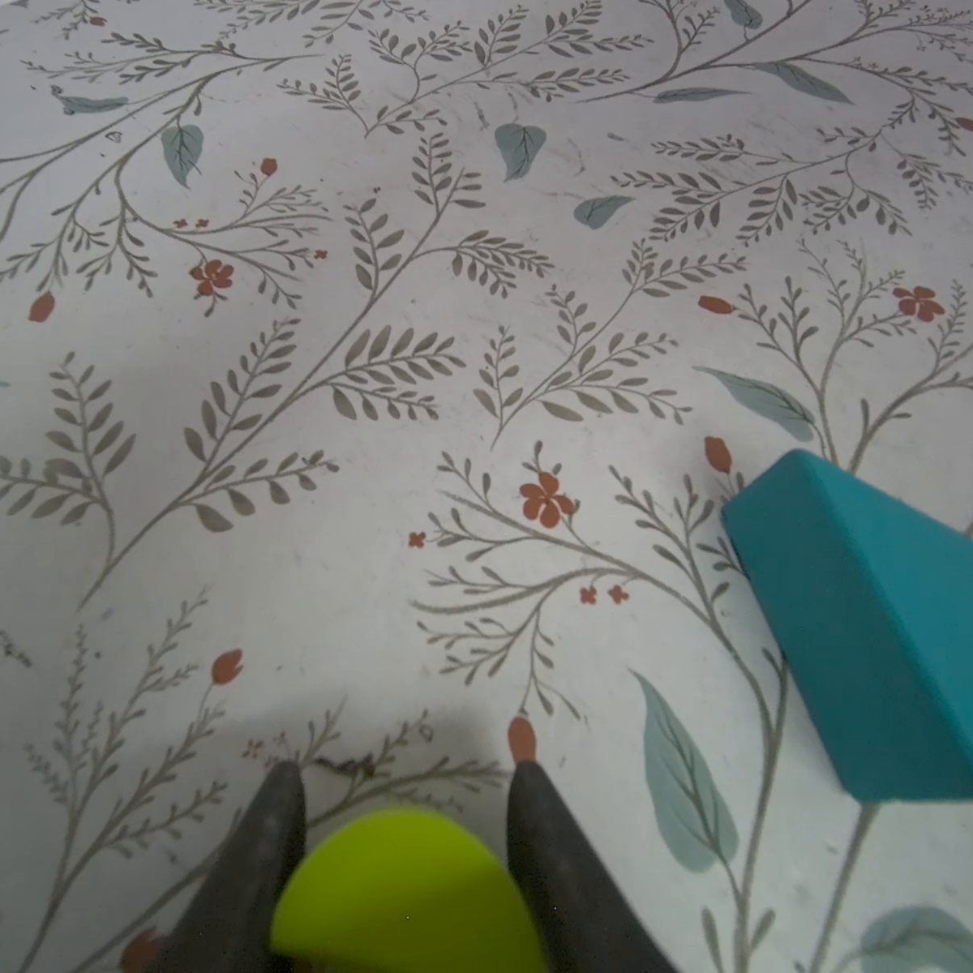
Q1. To aim straight at the triangle at pixel (871, 623), how far up or down in the gripper's own frame should the gripper travel (centimeters)? Use a full sentence.
A1. In the eye-in-hand camera, the up/down gap between the gripper's aim and the triangle at pixel (871, 623) is 2.7 centimeters up.

Q2. Tell me the distance from the viewpoint to the triangle at pixel (871, 623). (in centimeters) Use a full sentence.
A2. Measured from the camera, the triangle at pixel (871, 623) is 9.1 centimeters away.

Q3. What direction, left or right, puts the gripper in line with the triangle at pixel (871, 623)? Use a full sentence.
A3. From the hand's current position, the triangle at pixel (871, 623) is to the right.

